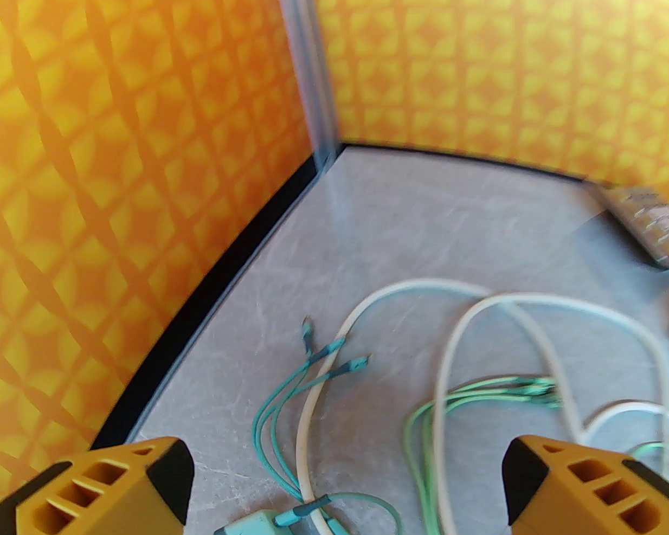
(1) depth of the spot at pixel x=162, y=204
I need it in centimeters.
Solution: 31.8 centimeters, roughly.
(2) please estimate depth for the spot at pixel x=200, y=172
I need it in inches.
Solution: 13.9 inches.
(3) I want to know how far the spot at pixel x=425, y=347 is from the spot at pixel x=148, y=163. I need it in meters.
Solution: Around 0.290 meters, point to point.
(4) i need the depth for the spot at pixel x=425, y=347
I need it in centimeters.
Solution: 27.7 centimeters.
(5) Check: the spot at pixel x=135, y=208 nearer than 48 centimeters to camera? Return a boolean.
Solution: true
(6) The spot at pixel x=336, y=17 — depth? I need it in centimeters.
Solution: I'd say 40.5 centimeters.
